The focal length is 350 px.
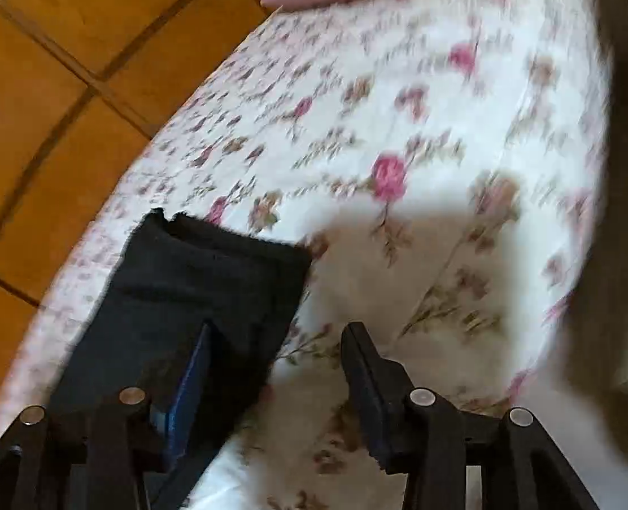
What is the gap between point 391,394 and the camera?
0.079 metres

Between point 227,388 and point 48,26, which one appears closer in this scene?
point 227,388

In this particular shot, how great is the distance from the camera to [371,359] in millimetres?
93

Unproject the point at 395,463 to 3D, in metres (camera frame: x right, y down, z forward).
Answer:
(0.020, 0.047, 0.066)

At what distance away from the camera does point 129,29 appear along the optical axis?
0.454m

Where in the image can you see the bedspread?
[417, 126]

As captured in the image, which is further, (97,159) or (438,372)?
(97,159)

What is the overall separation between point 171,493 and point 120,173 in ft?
1.829

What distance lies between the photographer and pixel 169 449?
6.3cm

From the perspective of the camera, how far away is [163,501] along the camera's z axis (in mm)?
117

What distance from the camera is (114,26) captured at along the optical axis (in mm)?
433

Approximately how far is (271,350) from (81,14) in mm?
639

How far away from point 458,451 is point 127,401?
2.92 inches

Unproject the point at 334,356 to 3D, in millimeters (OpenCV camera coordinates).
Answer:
(8, 38, 126)

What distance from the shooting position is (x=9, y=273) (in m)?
0.427

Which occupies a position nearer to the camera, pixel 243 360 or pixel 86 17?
pixel 243 360

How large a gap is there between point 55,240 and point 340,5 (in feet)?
1.929

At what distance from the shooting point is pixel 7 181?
0.392 metres

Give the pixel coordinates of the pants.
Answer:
(197, 290)
